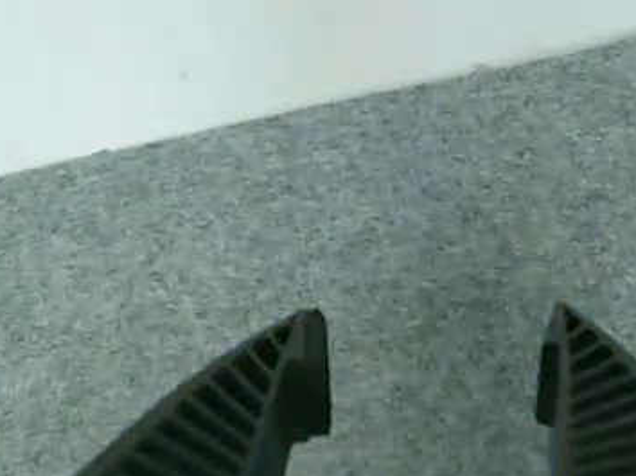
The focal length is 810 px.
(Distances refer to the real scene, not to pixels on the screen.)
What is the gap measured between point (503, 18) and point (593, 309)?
16.7cm

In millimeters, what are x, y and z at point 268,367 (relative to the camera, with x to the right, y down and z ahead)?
(-7, 19, 123)

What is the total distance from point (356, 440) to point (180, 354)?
89mm

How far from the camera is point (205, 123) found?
440 mm

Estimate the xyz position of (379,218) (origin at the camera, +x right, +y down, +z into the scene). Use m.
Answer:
(0.031, -0.010, 0.407)

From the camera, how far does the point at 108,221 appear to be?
413mm

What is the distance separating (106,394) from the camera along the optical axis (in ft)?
1.203

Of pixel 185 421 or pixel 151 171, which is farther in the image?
pixel 151 171

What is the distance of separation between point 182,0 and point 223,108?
74mm

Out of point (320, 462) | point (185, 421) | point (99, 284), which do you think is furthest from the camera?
point (99, 284)

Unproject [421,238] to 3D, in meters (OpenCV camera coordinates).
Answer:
(0.051, 0.000, 0.399)

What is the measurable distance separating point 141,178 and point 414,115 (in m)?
0.149

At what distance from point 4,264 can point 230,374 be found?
31.9cm

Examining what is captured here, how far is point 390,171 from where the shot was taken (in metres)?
0.421

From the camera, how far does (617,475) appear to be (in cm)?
9.1

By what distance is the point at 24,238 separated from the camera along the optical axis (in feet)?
1.348

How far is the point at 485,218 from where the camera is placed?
0.404m

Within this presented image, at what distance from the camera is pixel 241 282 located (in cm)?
39.1

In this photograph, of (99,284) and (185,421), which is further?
(99,284)

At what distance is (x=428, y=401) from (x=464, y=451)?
0.026m

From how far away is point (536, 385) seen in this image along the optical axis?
35.6cm

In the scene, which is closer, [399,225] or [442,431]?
[442,431]

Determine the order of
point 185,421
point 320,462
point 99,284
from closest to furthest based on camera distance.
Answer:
point 185,421, point 320,462, point 99,284
